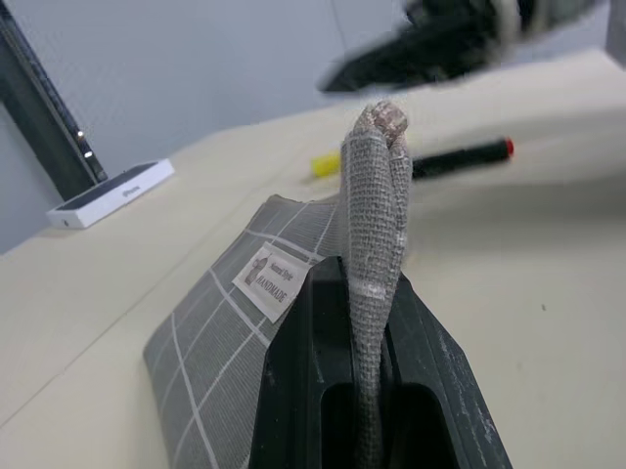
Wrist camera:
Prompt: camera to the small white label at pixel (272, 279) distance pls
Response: The small white label at pixel (272, 279) sits about 15.1cm away.

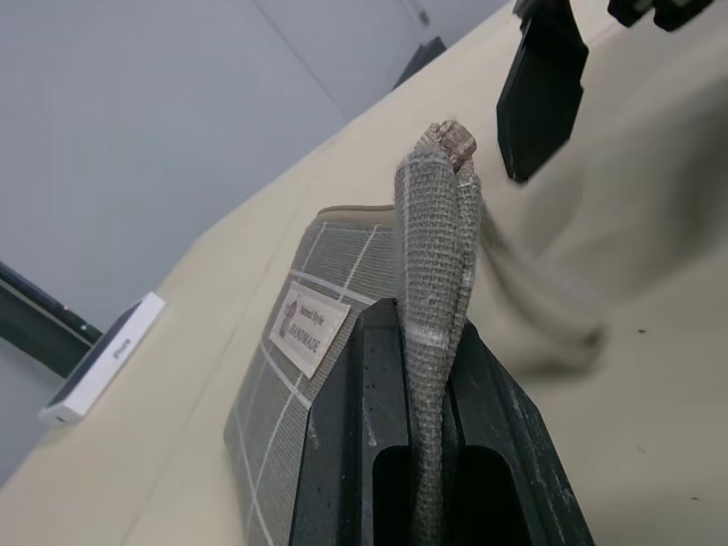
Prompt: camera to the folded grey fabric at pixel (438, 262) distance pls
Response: The folded grey fabric at pixel (438, 262) sits about 6.9cm away.

